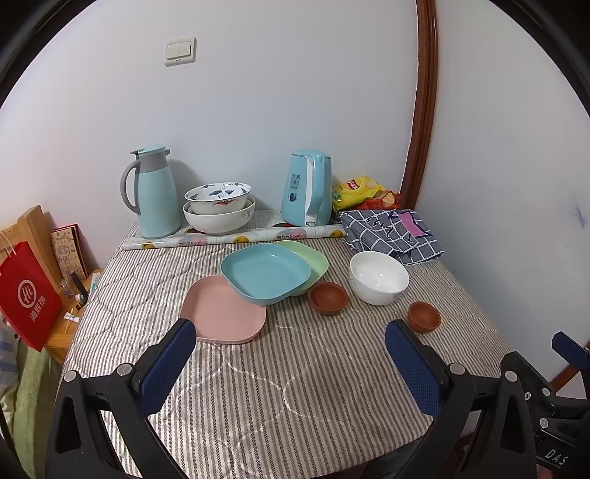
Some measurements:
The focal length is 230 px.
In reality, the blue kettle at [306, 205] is 12.7 centimeters wide.
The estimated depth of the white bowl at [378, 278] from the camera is 44.5 centimeters.
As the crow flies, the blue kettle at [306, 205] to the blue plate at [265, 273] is 24.3 centimeters.
